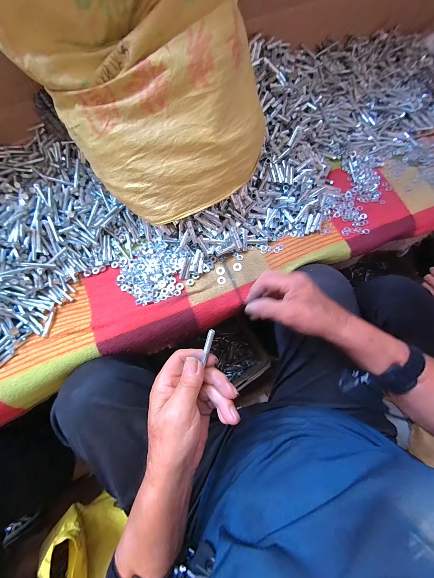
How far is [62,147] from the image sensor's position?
1.445 ft

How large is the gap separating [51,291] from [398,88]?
932mm

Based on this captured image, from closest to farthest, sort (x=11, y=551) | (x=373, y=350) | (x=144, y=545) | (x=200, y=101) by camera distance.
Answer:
(x=144, y=545) → (x=373, y=350) → (x=200, y=101) → (x=11, y=551)

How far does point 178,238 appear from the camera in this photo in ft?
1.464

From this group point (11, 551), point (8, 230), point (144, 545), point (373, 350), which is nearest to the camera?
point (144, 545)

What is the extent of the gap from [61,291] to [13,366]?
147 millimetres

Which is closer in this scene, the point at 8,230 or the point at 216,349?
the point at 8,230

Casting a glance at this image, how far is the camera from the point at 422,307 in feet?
1.457

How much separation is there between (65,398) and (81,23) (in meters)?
0.511

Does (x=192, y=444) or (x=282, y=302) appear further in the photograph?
(x=282, y=302)

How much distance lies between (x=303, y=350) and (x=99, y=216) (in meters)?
0.467

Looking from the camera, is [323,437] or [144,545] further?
[323,437]

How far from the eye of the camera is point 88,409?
0.334 m

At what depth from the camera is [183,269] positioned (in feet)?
1.452

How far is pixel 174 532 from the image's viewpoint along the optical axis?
23.5cm

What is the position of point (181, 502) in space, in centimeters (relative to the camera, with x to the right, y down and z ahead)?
(-3.7, 22.6, 23.7)

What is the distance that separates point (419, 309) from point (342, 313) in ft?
0.914

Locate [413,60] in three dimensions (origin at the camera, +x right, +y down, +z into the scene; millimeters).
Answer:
(514, -599, 587)

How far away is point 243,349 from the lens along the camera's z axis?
29.67 inches

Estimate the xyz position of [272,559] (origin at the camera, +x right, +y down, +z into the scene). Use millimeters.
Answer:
(49, 243, 201)

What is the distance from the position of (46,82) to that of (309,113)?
49.9 cm

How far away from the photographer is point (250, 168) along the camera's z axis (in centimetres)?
41.2

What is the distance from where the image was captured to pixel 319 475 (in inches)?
9.70
